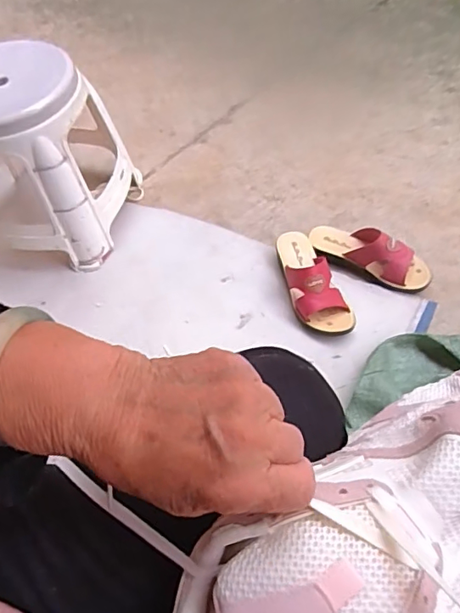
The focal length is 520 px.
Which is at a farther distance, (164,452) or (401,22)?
(401,22)

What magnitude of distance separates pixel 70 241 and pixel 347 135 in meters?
0.662

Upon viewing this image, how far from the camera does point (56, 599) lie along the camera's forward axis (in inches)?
11.68

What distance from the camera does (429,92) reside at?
4.214 feet

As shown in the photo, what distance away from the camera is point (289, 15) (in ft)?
5.424

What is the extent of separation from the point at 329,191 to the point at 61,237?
0.547 meters

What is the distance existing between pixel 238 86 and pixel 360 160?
1.409ft

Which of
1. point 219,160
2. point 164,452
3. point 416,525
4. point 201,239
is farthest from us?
point 219,160

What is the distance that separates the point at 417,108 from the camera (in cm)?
125.6

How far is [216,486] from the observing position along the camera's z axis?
21.5cm

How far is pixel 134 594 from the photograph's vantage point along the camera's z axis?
12.13 inches

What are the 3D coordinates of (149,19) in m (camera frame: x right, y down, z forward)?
(-0.242, -0.864, 1.617)

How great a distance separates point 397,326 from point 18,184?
901 mm

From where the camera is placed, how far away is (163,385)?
0.239 metres

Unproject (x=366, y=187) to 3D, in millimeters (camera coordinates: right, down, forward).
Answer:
(284, -247, 1103)

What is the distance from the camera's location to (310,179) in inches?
44.48

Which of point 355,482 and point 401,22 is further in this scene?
point 401,22

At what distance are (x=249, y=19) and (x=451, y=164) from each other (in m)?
0.875

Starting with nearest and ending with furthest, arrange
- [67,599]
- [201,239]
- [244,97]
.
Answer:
[67,599]
[201,239]
[244,97]

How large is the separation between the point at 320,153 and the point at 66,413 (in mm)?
1055

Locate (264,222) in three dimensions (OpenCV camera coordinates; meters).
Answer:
(0.070, -0.168, 1.070)

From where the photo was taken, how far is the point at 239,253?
1.026m
